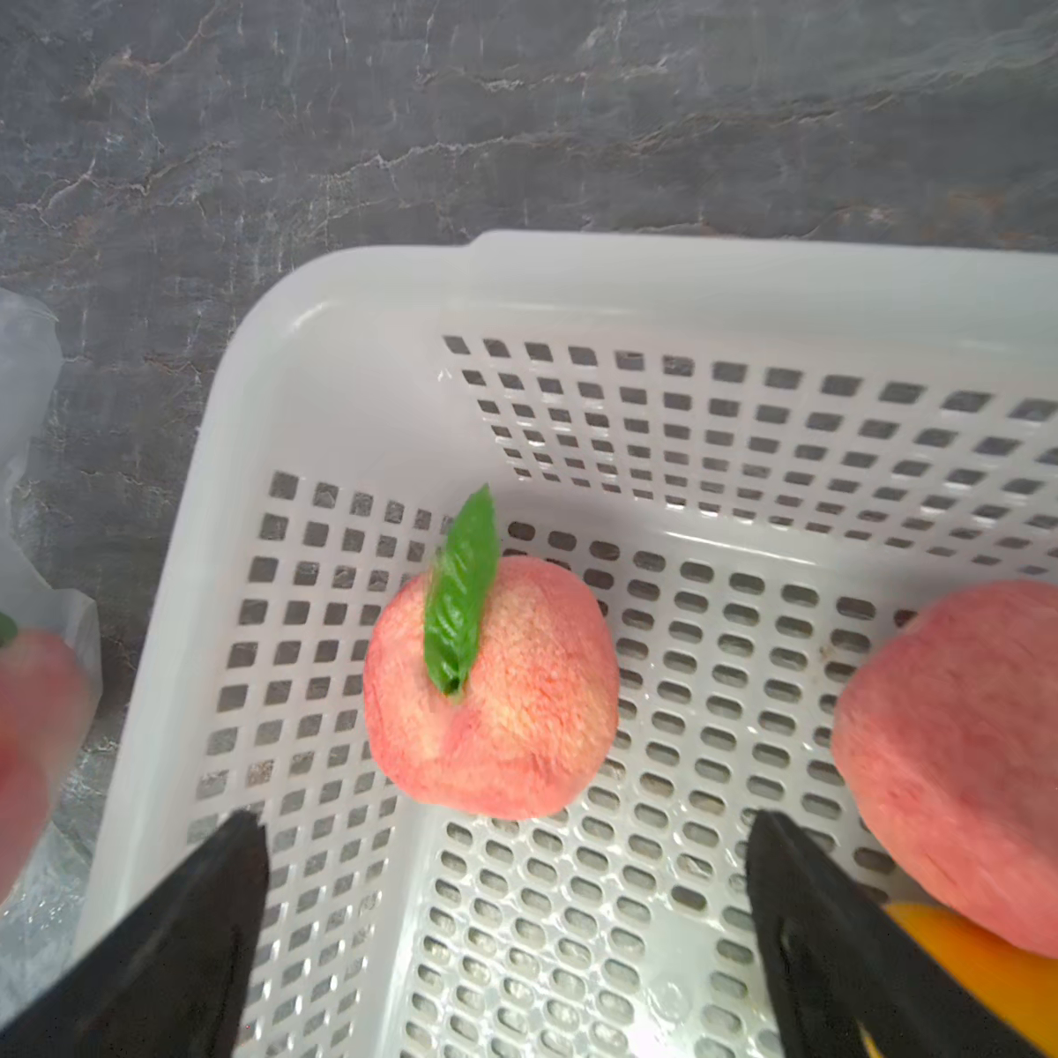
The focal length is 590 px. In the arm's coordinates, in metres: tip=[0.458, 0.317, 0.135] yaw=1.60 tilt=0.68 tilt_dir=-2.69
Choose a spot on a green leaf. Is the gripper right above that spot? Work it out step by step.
Green leaf: pixel (460, 596)
Where the gripper would land: (573, 770)
Error right in the picture: about -0.027 m
Error up in the picture: about 0.039 m
Picture right, in the arm's axes = (cos(yaw), sin(yaw)) = (cos(1.60), sin(1.60)) = (-0.029, 1.000)
Picture up, in the arm's axes = (-sin(yaw), cos(yaw)) = (-1.000, -0.029)
Move = error right * picture right + error up * picture up = -0.027 * (-0.029, 1.000) + 0.039 * (-1.000, -0.029) = (-0.038, -0.028) m
Target = tip + move = (0.458, 0.317) + (-0.038, -0.028) = (0.420, 0.289) m
Length of the move = sqrt((-0.038)^2 + (-0.028)^2) = 0.047 m
Lined up (within 0.02 m)? 0.047 >= 0.02, so no
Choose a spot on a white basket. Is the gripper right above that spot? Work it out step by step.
White basket: pixel (659, 264)
Where the gripper would land: (573, 770)
Error right in the picture: about 0.027 m
Error up in the picture: about 0.095 m
Picture right, in the arm's axes = (cos(yaw), sin(yaw)) = (cos(1.60), sin(1.60)) = (-0.029, 1.000)
Picture up, in the arm's axes = (-sin(yaw), cos(yaw)) = (-1.000, -0.029)
Move = error right * picture right + error up * picture up = 0.027 * (-0.029, 1.000) + 0.095 * (-1.000, -0.029) = (-0.096, 0.024) m
Target = tip + move = (0.458, 0.317) + (-0.096, 0.024) = (0.362, 0.341) m
Length of the move = sqrt((-0.096)^2 + 0.024^2) = 0.099 m
Lined up (within 0.02 m)? 0.099 >= 0.02, so no
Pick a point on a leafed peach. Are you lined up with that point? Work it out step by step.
Leafed peach: pixel (504, 704)
Where the gripper would land: (573, 770)
Error right in the picture: about -0.016 m
Error up in the picture: about 0.014 m
Picture right, in the arm's axes = (cos(yaw), sin(yaw)) = (cos(1.60), sin(1.60)) = (-0.029, 1.000)
Picture up, in the arm's axes = (-sin(yaw), cos(yaw)) = (-1.000, -0.029)
Move = error right * picture right + error up * picture up = -0.016 * (-0.029, 1.000) + 0.014 * (-1.000, -0.029) = (-0.014, -0.016) m
Target = tip + move = (0.458, 0.317) + (-0.014, -0.016) = (0.444, 0.301) m
Length of the move = sqrt((-0.014)^2 + (-0.016)^2) = 0.021 m
Lined up (within 0.02 m)? 0.021 >= 0.02, so no
